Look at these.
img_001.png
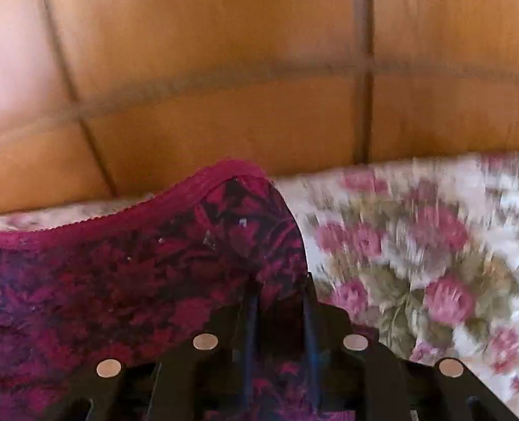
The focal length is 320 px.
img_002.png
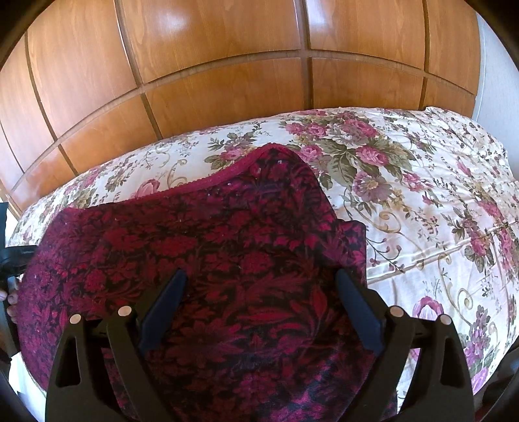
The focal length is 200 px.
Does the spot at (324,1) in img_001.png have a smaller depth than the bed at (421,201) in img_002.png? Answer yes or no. No
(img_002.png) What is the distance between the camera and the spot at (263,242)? 0.128 m
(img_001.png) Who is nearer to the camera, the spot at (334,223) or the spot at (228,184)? The spot at (228,184)
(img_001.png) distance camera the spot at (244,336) 0.083 m
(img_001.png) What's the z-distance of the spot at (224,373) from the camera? 0.073 m
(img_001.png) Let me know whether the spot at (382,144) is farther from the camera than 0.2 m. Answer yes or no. Yes
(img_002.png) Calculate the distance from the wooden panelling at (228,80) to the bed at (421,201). 0.440 m
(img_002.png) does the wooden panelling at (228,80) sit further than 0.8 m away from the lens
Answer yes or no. No
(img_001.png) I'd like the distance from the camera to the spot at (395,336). 0.239 m
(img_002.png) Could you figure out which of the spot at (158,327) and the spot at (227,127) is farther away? The spot at (227,127)
